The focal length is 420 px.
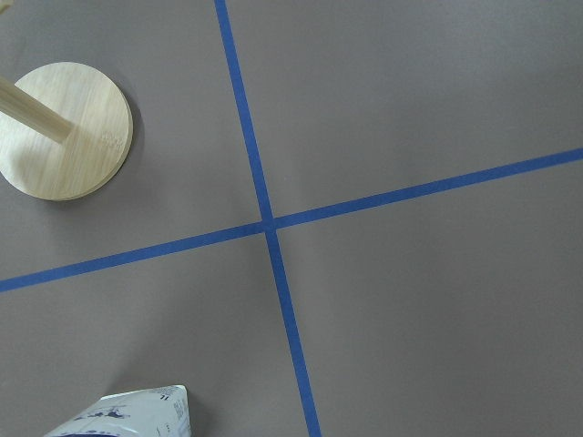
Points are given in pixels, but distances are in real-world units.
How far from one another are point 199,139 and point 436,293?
249 mm

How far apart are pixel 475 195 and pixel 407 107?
0.098 meters

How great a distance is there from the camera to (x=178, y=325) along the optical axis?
1.202ft

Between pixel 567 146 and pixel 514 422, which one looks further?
pixel 567 146

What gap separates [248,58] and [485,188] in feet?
0.799

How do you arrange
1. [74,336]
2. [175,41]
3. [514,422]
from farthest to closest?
1. [175,41]
2. [74,336]
3. [514,422]

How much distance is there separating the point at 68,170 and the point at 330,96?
0.242 metres

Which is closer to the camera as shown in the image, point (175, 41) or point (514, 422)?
point (514, 422)

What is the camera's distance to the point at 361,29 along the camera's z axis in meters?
0.393

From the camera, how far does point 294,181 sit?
0.378 meters

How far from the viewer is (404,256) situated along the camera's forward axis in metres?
0.366

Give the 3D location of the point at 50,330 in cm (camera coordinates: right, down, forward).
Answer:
(-21.1, 9.6, 37.0)

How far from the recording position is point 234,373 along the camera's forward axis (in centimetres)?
35.9

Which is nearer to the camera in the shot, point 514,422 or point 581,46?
point 514,422

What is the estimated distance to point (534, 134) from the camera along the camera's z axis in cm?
37.4

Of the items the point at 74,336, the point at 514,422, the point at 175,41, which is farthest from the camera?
the point at 175,41

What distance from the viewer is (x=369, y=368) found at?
35.5cm

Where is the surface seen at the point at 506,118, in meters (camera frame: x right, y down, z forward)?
(0.191, -0.091, 0.377)

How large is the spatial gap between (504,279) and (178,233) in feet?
0.933

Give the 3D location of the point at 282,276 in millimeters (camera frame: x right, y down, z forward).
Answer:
(-8, 48, 368)

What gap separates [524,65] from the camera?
382 mm

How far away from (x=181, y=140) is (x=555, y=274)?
34.6 centimetres

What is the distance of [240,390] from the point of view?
1.173ft
